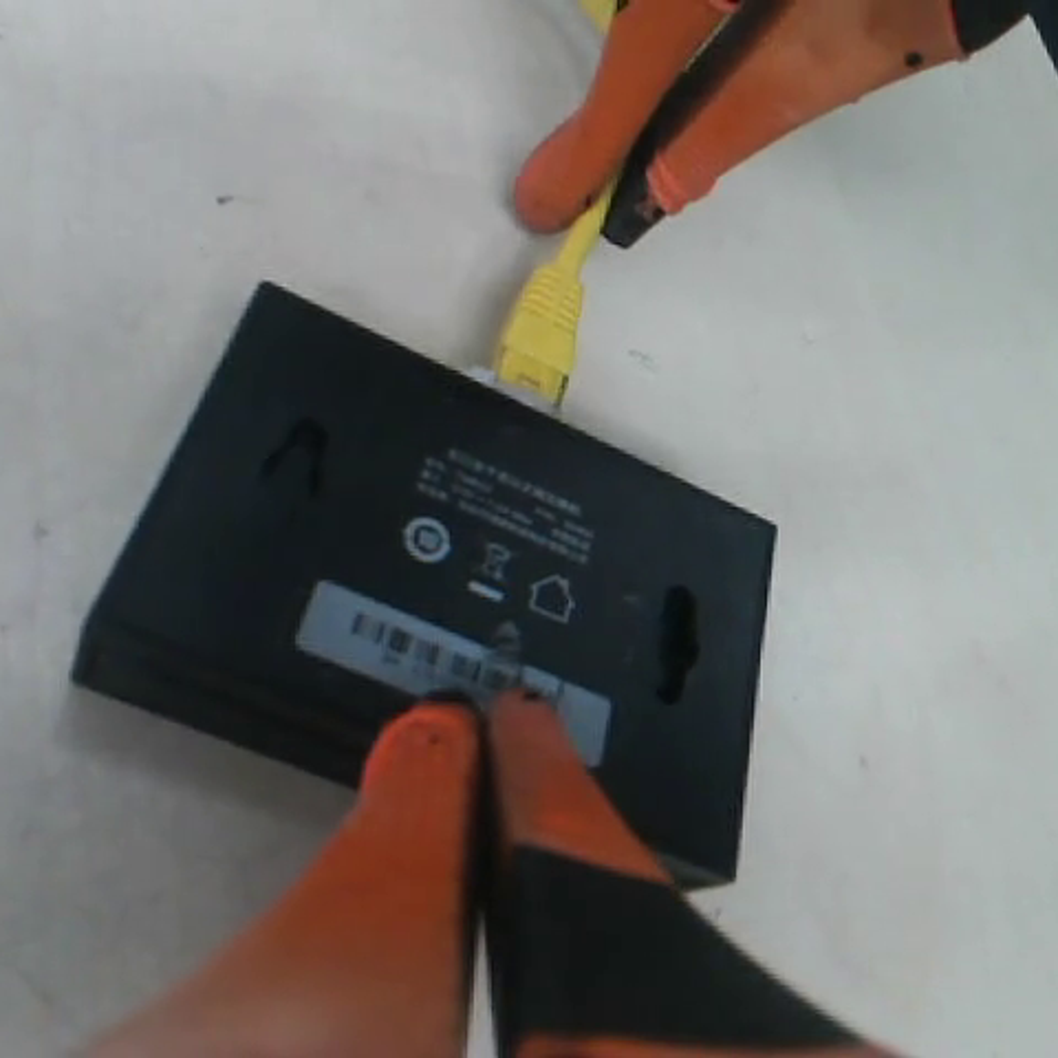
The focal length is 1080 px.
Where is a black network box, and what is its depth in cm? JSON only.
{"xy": [360, 516], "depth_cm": 12.9}
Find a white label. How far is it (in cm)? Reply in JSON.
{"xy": [351, 629], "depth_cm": 12.2}
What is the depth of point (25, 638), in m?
0.132
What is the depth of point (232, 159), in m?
0.175
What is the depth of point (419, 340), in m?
0.174
